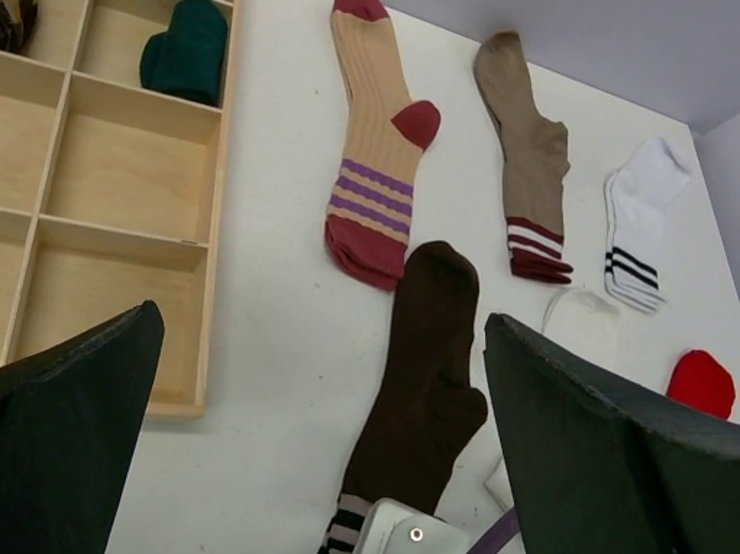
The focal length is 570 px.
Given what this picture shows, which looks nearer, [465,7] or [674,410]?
[674,410]

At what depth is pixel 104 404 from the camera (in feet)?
0.37

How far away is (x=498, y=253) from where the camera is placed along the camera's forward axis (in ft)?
1.89

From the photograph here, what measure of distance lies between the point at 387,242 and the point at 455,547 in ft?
0.96

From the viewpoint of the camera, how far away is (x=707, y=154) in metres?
0.86

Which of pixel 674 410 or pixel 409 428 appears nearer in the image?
pixel 674 410

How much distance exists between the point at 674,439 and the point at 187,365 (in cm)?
35.0

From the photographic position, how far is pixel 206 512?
37.3cm

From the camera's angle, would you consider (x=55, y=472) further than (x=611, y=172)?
No

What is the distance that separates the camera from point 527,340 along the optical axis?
123mm

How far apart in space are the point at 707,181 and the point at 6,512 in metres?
0.97

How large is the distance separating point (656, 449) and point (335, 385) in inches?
15.19

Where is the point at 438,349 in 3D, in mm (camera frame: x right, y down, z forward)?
(57, 61, 487)

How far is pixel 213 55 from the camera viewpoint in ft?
1.40

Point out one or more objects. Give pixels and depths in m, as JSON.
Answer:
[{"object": "dark brown sock", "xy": [433, 366], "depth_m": 0.479}]

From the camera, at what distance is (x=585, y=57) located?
71.0 centimetres

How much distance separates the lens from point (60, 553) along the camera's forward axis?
0.10m

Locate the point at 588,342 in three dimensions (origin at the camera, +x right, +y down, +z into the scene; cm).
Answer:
(22.5, 6.7, 59.6)
